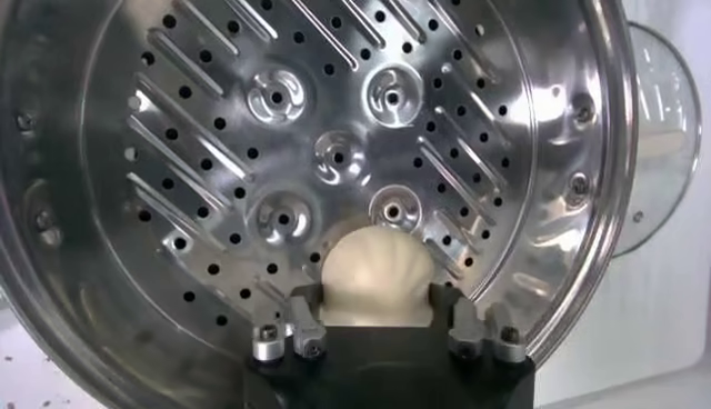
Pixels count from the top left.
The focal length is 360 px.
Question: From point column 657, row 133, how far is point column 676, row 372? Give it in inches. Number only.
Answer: 14.1

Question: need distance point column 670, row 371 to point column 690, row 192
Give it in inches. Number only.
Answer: 10.5

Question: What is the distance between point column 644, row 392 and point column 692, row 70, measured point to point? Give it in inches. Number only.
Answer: 17.1

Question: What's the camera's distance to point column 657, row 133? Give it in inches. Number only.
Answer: 18.1

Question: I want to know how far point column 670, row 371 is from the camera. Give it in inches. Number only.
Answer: 21.1

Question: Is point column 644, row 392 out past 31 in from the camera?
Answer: Nope

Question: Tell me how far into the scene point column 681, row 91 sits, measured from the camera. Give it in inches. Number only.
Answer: 18.0

